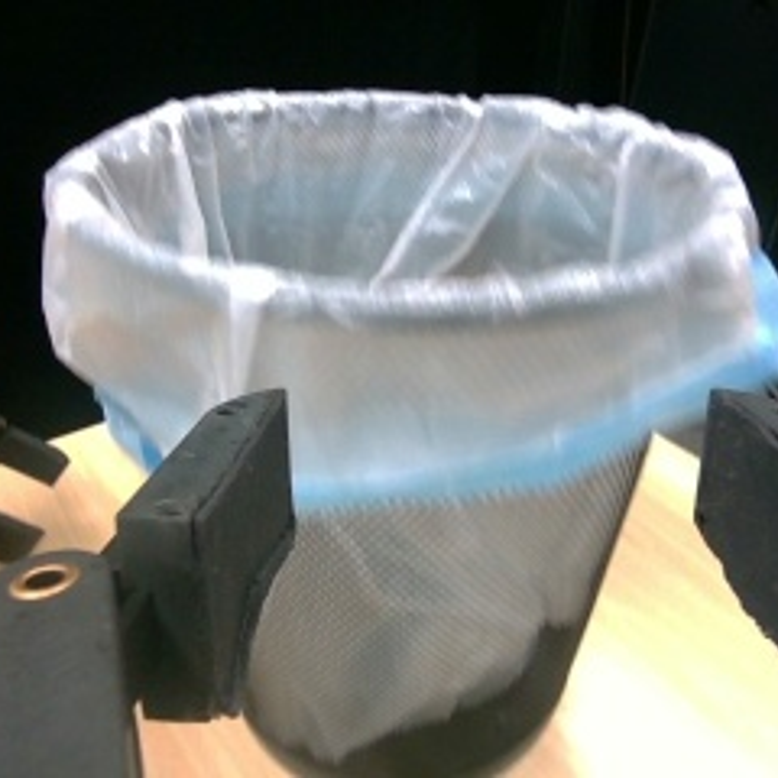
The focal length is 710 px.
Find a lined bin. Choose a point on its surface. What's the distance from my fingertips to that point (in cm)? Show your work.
Where the fingertips would meet: pixel (488, 429), depth ≈ 11.2 cm
Lined bin: pixel (397, 423), depth ≈ 17.7 cm
Forward = object depth - fingertip depth = 17.7 - 11.2 = 6.5 cm
Right of the fingertips ≈ -1.8 cm
Down from the fingertips ≈ 0.2 cm
Total distance = √(forward² + right² + down²) = √(6.5² + (-1.8)² + 0.2²) = 6.7 cm
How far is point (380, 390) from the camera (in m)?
0.172
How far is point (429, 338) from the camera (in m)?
0.165
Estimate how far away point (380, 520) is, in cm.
23.2
